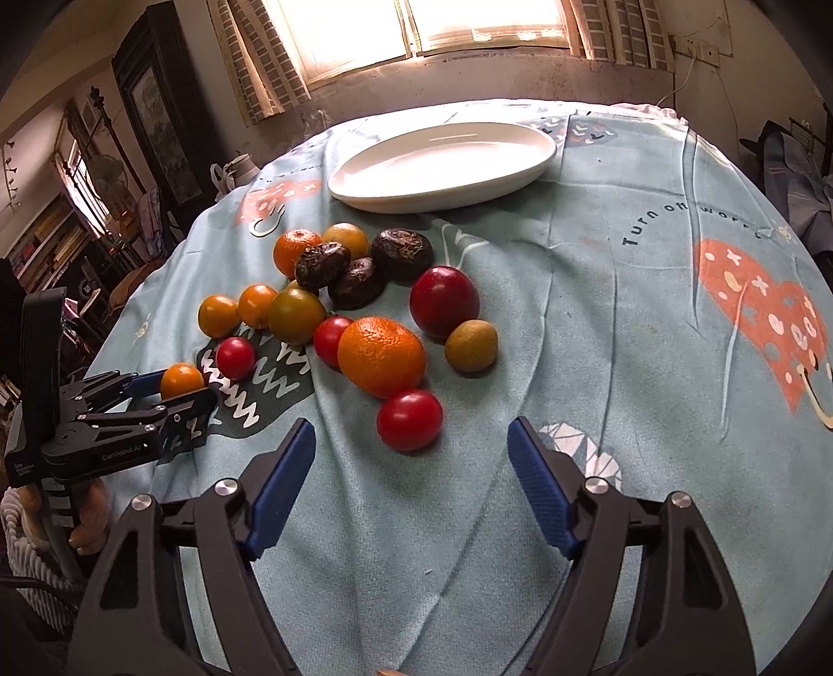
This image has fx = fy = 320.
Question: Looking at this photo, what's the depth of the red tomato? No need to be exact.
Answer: Roughly 5 inches.

